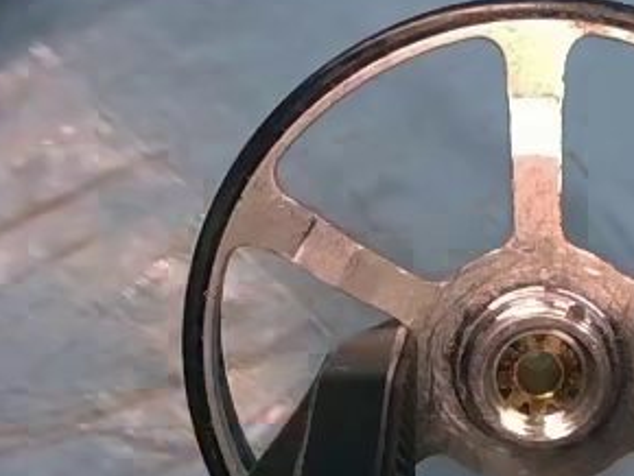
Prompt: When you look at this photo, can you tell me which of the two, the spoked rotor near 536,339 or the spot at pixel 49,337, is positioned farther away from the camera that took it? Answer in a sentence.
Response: My answer is the spot at pixel 49,337.

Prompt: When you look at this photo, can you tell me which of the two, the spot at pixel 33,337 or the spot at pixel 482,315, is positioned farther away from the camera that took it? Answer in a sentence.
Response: My answer is the spot at pixel 33,337.

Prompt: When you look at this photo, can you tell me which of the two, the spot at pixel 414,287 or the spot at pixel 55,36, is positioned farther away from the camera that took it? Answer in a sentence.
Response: My answer is the spot at pixel 55,36.

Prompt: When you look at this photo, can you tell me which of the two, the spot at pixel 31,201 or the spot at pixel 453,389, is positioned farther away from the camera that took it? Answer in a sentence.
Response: My answer is the spot at pixel 31,201.

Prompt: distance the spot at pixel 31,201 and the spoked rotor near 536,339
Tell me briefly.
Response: Somewhere around 5.1 in.

